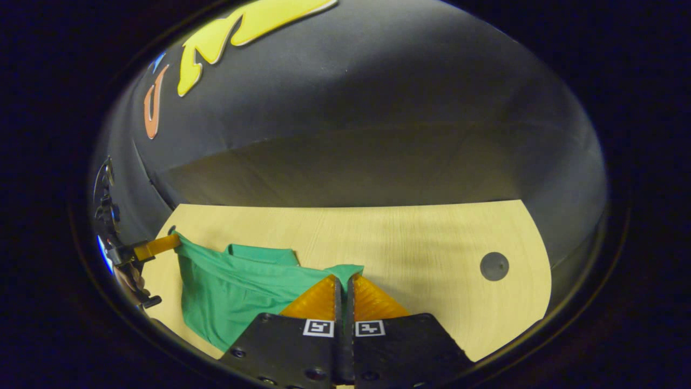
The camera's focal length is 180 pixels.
### From the camera, how far is point (406, 275) (centimetres)?
20 centimeters

### Tell me the distance between point (387, 235) and point (406, 275). I need it in centimetres.
8 centimeters

### What distance separates point (387, 235) from the camera (centimetres)?
26 centimeters

### How much further away from here is point (440, 198) than point (269, 282) (centimetres)?
6 centimeters

### Point (330, 201) is how far from the camera (centimetres)?
31 centimeters

### How far away does point (286, 215) sit from the point where this was shot (centimetres)?
33 centimeters

### Point (374, 94) is how far from the camera (centimetres)?
13 centimeters

